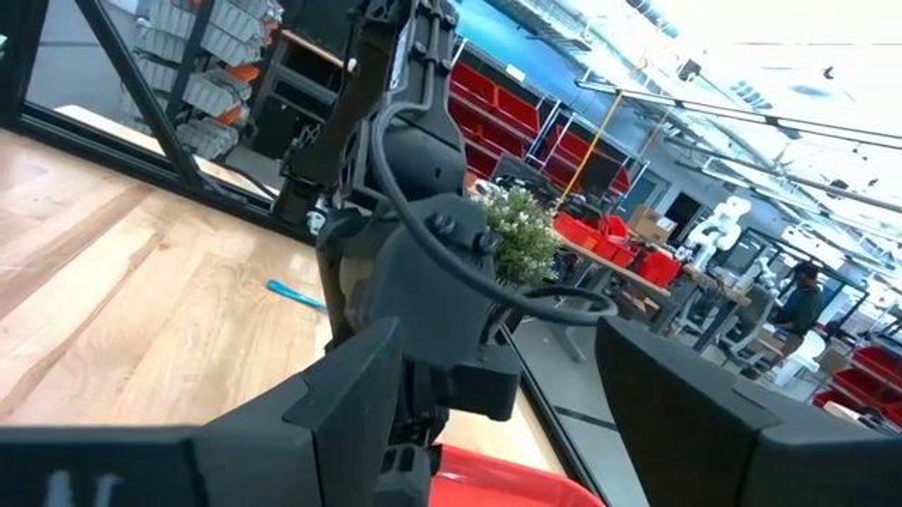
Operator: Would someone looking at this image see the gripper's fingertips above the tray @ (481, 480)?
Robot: yes
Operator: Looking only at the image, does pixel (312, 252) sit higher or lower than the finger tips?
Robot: higher
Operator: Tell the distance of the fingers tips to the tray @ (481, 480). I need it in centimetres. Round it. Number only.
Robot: 35
